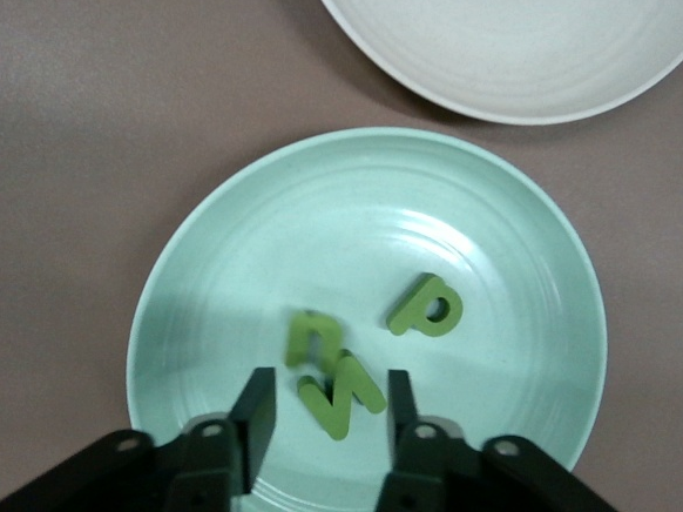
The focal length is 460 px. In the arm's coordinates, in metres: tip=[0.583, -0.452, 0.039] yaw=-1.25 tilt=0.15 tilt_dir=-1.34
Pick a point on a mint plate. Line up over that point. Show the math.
Mint plate: pixel (215, 241)
Spot straight below the gripper: (323, 369)
Error right in the picture ≈ -0.041 m
Error up in the picture ≈ 0.059 m
Picture right, in the arm's axes = (cos(yaw), sin(yaw)) = (cos(-1.25), sin(-1.25)) = (0.315, -0.949)
Picture up, in the arm's axes = (-sin(yaw), cos(yaw)) = (0.949, 0.315)
Move = error right × picture right + error up × picture up = -0.041 × (0.315, -0.949) + 0.059 × (0.949, 0.315) = (0.043, 0.057) m
Goal = tip + move = (0.583, -0.452) + (0.043, 0.057) = (0.626, -0.395) m
Distance to move = √(0.043² + 0.057²) = 0.071 m
Lined up before moving (within 0.02 m)? 0.071 ≥ 0.02, so no
